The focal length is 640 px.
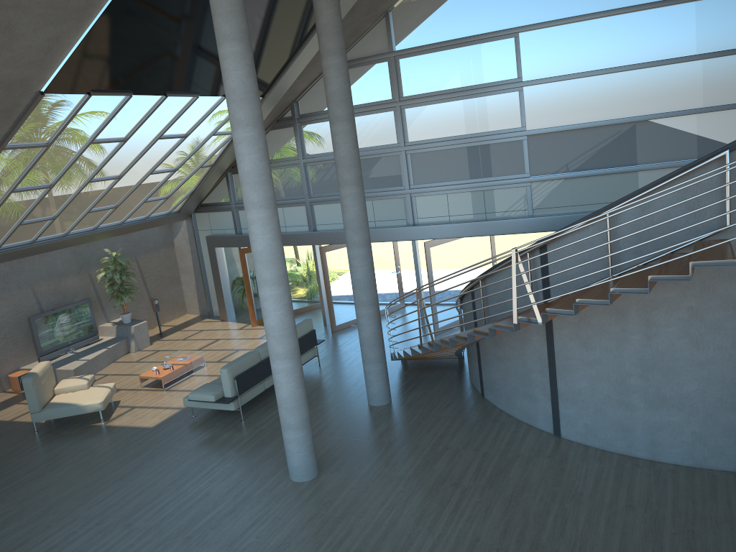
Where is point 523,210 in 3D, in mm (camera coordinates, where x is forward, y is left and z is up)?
(12423, -3033, 1282)

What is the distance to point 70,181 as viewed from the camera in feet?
36.7

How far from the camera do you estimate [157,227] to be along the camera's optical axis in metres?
17.3

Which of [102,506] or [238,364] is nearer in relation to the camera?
[102,506]

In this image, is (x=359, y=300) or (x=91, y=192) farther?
(x=91, y=192)

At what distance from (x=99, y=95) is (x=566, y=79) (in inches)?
311

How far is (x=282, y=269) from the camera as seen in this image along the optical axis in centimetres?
757

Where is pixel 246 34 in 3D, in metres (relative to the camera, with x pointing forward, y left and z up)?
(7.06, 1.34, 2.68)

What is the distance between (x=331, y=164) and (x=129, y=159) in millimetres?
4240

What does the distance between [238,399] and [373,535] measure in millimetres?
4016

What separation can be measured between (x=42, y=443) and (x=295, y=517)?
5.40 m

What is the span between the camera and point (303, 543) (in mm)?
6758

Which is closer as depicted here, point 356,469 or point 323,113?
point 356,469

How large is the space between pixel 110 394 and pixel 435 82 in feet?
27.6

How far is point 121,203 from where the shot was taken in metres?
13.4

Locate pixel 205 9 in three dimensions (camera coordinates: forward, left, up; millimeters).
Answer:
(8779, 2232, 3668)

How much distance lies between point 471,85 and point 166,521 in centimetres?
916

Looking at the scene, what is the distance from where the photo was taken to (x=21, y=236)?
39.7 ft

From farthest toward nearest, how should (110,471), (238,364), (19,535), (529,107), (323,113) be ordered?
(323,113)
(529,107)
(238,364)
(110,471)
(19,535)

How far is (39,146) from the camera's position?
9.44 meters

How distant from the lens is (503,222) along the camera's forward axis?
12.3 meters

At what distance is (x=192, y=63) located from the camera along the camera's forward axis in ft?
32.5

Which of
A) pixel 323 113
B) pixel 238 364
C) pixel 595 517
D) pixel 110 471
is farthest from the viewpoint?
pixel 323 113
